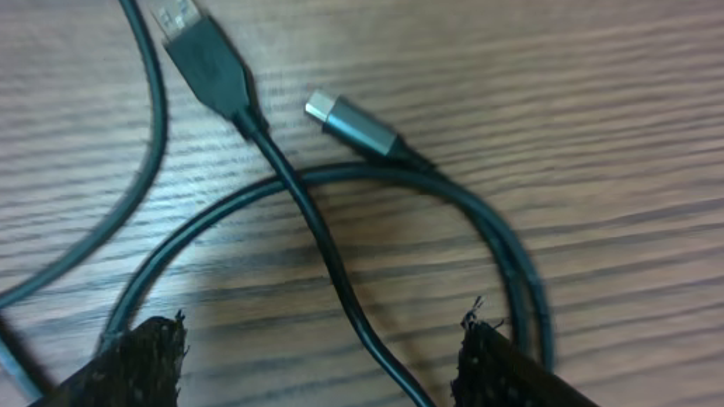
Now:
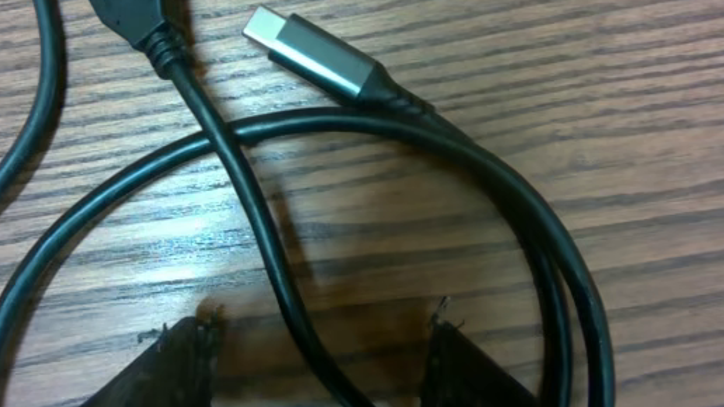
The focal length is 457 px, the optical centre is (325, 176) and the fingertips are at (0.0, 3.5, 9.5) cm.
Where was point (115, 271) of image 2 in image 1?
[201, 280]
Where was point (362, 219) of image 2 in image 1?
[383, 242]
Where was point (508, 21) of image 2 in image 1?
[486, 104]
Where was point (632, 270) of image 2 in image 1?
[567, 278]
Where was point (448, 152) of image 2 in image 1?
[446, 195]
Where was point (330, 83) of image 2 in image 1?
[366, 146]
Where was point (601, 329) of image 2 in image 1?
[546, 318]
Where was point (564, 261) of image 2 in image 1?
[523, 272]
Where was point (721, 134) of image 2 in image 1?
[625, 184]
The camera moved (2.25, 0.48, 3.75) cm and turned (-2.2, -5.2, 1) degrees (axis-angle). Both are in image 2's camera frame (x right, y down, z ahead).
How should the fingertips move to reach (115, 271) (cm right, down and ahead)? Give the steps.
Same point in image 1: (201, 280)
Lens distortion: small
With the camera's turn undone = (201, 280) rotated by (2.2, 5.2, -1) degrees = (247, 262)
Shift in x = 247 − 115 = 132 px
Pixels from centre = 247 − 325 = -78 px
Depth = (focal length × move right − pixels from centre × move ahead) / shift = (457 × 2.25 − (-78) × 3.75) / 132 = (1028.25 − (-292.5)) / 132 = 1320.75 / 132 = 10.0 cm
Right of the camera = (x − centre x) × depth / focal length = (115 − 325) × 10.0 / 457 = -4.6 cm
Down from the camera = (y − centre y) × depth / focal length = (271 − 176) × 10.0 / 457 = 2.1 cm
From the fingertips = (right, down, depth) − fingertips = (-4.6, 2.1, 10.0) − (0.0, 3.5, 9.5) = (-4.6, -1.4, 0.5) cm
Would closing now pinch that exact spot? maybe
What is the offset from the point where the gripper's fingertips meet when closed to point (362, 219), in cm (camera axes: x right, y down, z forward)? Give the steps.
Same point in image 1: (383, 242)
Lens distortion: small
With the camera's turn undone = (383, 242) rotated by (2.2, 5.2, -1) degrees = (426, 224)
Shift in x = 426 − 362 = 64 px
Pixels from centre = 426 − 325 = 101 px
Depth = (focal length × move right − pixels from centre × move ahead) / shift = (457 × 2.25 − 101 × 3.75) / 64 = (1028.25 − 378.75) / 64 = 649.5 / 64 = 10.1 cm
Right of the camera = (x − centre x) × depth / focal length = (362 − 325) × 10.1 / 457 = 0.8 cm
Down from the camera = (y − centre y) × depth / focal length = (219 − 176) × 10.1 / 457 = 1.0 cm
From the fingertips = (right, down, depth) − fingertips = (0.8, 1.0, 10.1) − (0.0, 3.5, 9.5) = (0.8, -2.5, 0.6) cm
Would closing now pinch that exact spot? no
